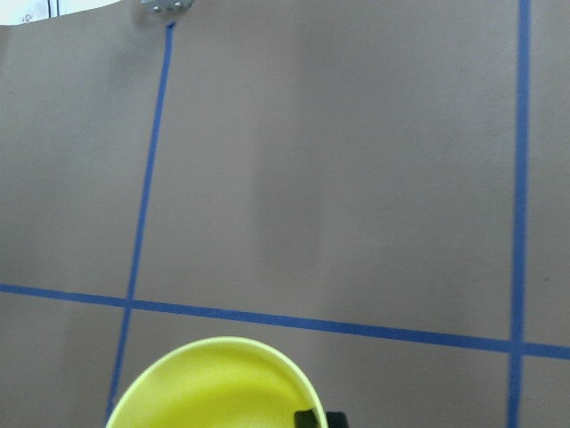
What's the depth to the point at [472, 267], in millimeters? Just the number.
364
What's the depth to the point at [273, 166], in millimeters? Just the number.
443
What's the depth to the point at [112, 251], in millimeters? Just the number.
481
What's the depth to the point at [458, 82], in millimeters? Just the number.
401
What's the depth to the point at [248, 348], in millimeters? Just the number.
183
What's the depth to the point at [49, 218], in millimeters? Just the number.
522
